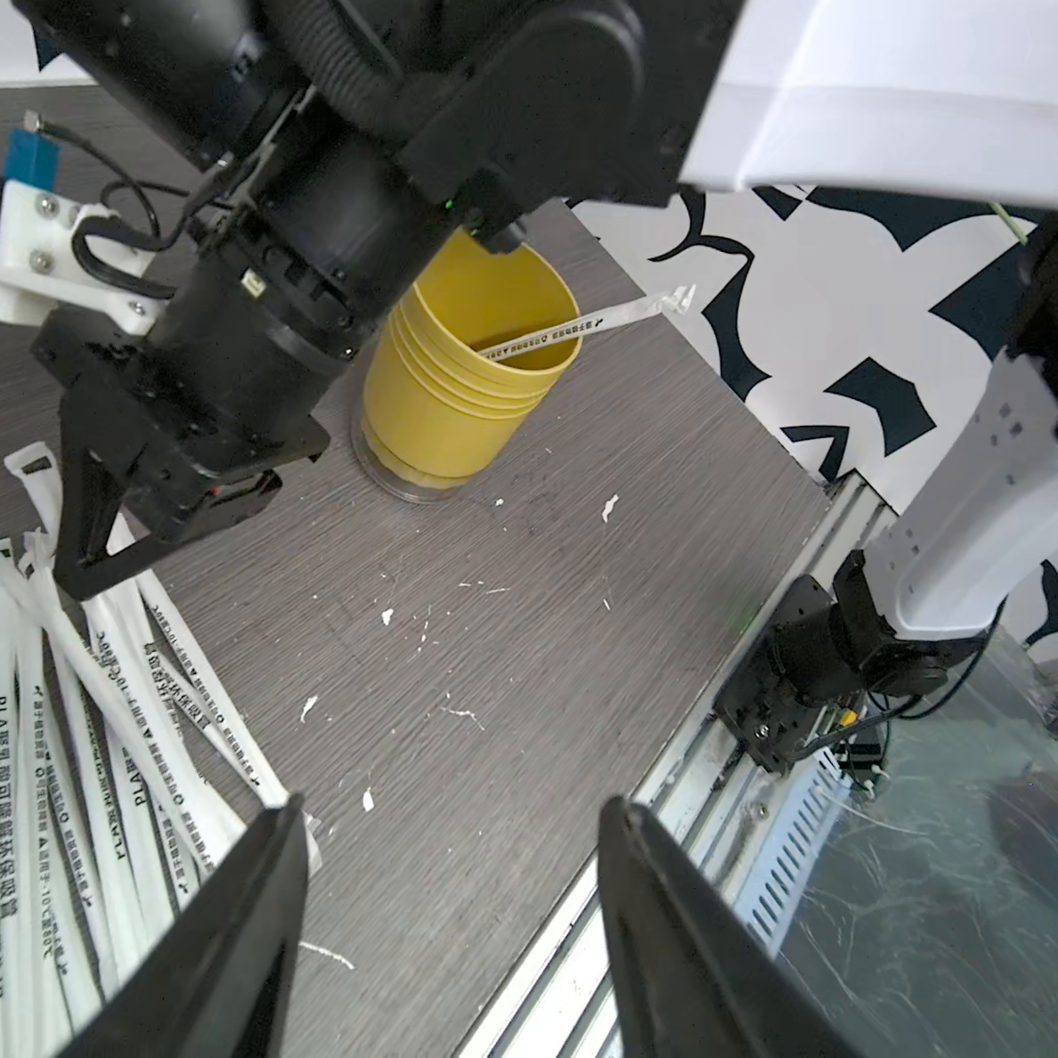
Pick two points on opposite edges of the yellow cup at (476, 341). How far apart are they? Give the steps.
Real size: about 18.1 cm
Opposite edges: (370, 474), (543, 259)
Size in the image = sqrt((543 - 370)^2 + (474 - 259)^2) = 276 px
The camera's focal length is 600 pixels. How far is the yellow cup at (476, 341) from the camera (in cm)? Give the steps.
Depth = focal length * real size / size in the image = 600 * 18.1 / 276 = 39.3 cm
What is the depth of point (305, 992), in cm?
29.1
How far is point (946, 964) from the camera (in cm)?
43.9
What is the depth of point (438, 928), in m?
0.328
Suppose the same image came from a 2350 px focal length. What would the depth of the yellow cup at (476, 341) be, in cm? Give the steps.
Depth = focal length * real size / size in the image = 2350 * 18.1 / 276 = 154.1 cm
